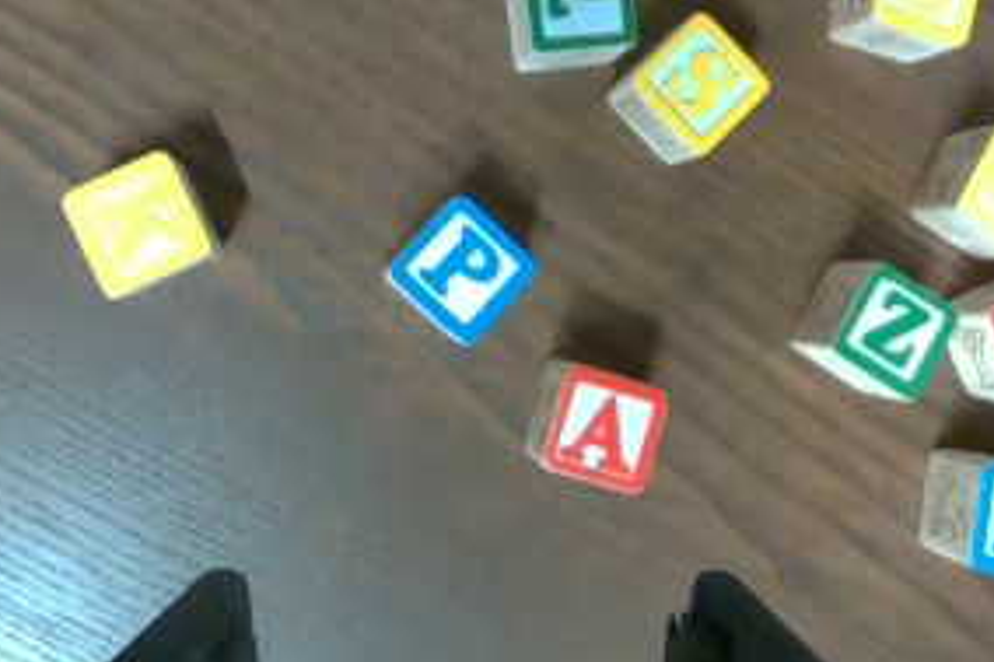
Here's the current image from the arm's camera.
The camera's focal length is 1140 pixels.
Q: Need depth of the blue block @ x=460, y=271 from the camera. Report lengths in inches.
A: About 12.1 in
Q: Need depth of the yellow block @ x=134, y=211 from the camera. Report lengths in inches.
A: About 11.8 in
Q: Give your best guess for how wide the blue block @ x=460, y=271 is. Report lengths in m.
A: About 0.030 m
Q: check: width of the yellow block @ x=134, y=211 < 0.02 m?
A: No
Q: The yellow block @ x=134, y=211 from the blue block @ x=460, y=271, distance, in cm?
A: About 8.8 cm
